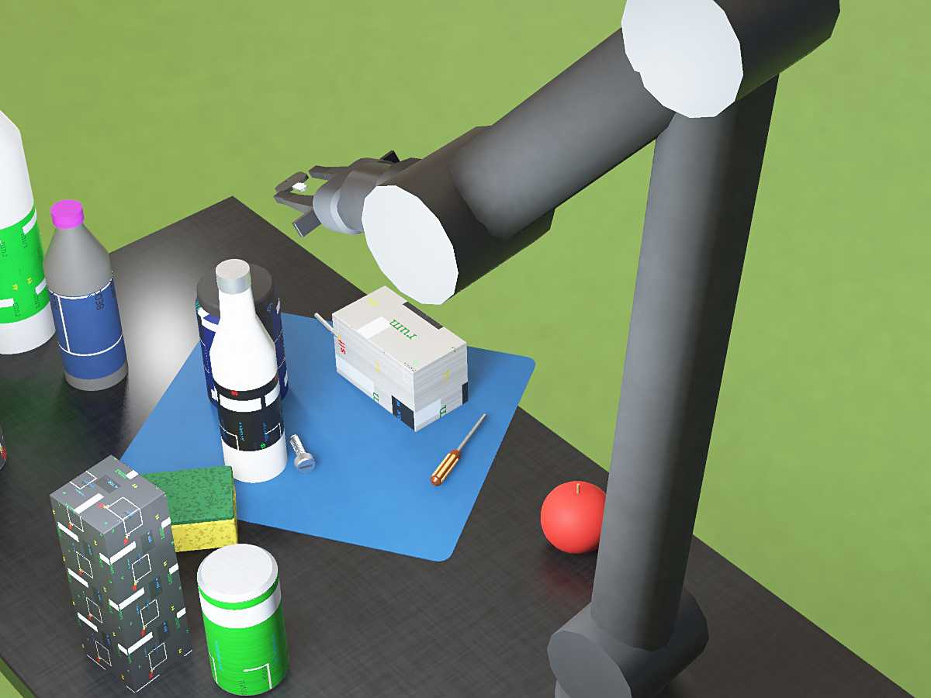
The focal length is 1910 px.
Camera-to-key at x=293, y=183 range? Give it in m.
~1.54 m.
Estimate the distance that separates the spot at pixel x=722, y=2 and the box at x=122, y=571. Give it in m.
~0.73 m.
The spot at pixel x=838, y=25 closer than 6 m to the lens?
Yes.
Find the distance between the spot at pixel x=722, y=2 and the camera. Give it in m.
~1.07 m.
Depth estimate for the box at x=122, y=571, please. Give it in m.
~1.54 m.
